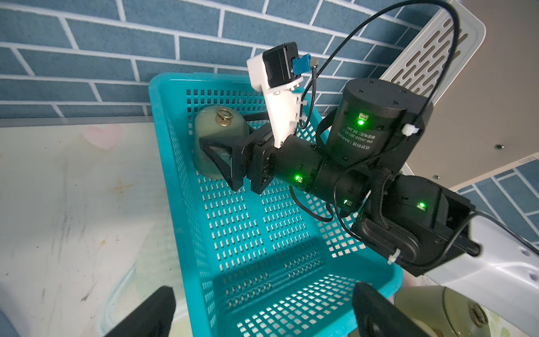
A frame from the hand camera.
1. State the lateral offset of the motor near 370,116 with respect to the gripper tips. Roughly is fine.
Right: 8 centimeters
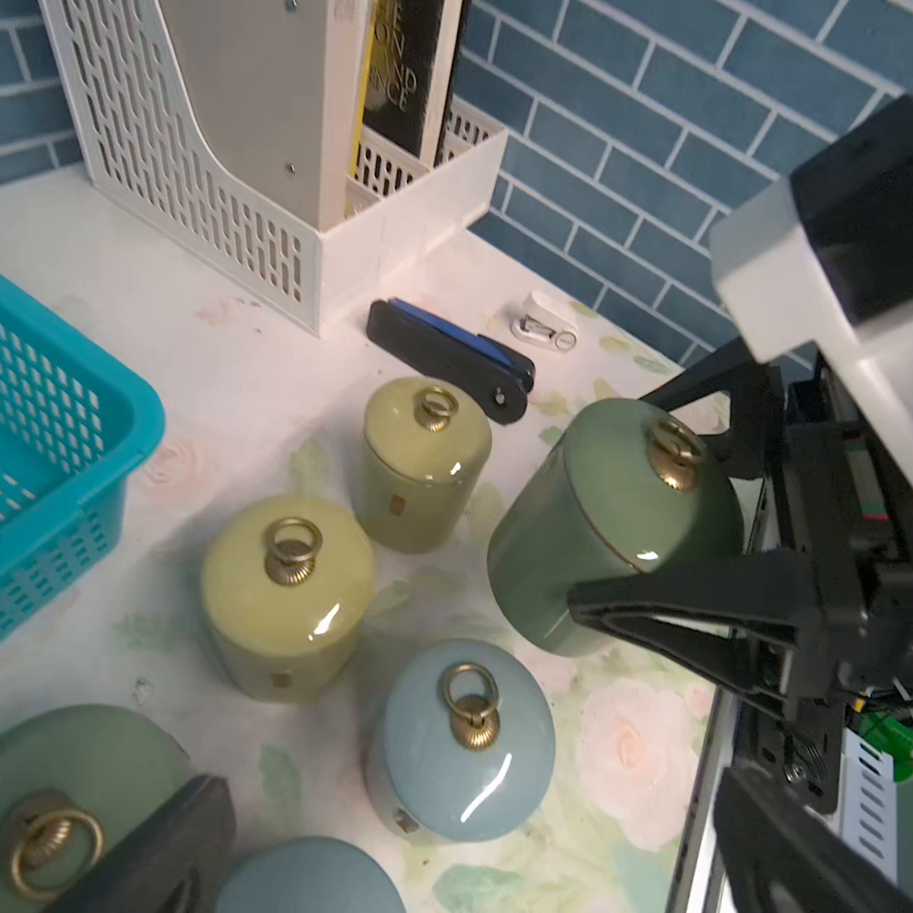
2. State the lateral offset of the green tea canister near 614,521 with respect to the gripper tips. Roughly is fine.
Right: 5 centimeters
